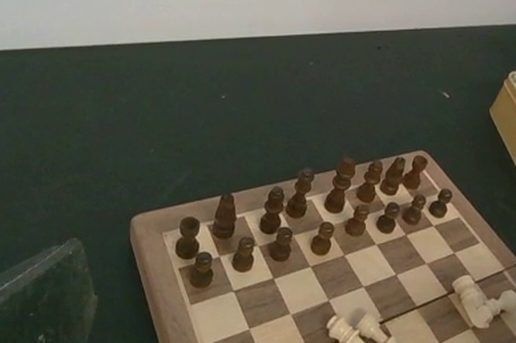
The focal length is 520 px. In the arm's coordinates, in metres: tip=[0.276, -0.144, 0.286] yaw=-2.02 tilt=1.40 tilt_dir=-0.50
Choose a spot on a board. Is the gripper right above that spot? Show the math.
Board: pixel (257, 323)
Where the gripper would land: below the image
Error right in the image: about 0.009 m
Error up in the image: about 0.135 m
Image right, in the arm's axes = (cos(yaw), sin(yaw)) = (cos(-2.02), sin(-2.02)) = (-0.434, -0.901)
Image up, in the arm's axes = (-sin(yaw), cos(yaw)) = (0.901, -0.434)
Move = error right * image right + error up * image up = 0.009 * (-0.434, -0.901) + 0.135 * (0.901, -0.434) = (0.118, -0.067) m
New position = tip + move = (0.276, -0.144) + (0.118, -0.067) = (0.394, -0.211) m
Distance to move = sqrt(0.118^2 + (-0.067)^2) = 0.136 m
Lined up (within 0.02 m)? 0.136 >= 0.02, so no
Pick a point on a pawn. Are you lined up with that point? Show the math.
Pawn: pixel (201, 274)
Where the gripper would land: below the image
Error right in the image: about -0.034 m
Error up in the image: about 0.158 m
Image right, in the arm's axes = (cos(yaw), sin(yaw)) = (cos(-2.02), sin(-2.02)) = (-0.434, -0.901)
Image up, in the arm's axes = (-sin(yaw), cos(yaw)) = (0.901, -0.434)
Move = error right * image right + error up * image up = -0.034 * (-0.434, -0.901) + 0.158 * (0.901, -0.434) = (0.157, -0.038) m
New position = tip + move = (0.276, -0.144) + (0.157, -0.038) = (0.433, -0.182) m
Distance to move = sqrt(0.157^2 + (-0.038)^2) = 0.162 m
Lined up (within 0.02 m)? 0.162 >= 0.02, so no
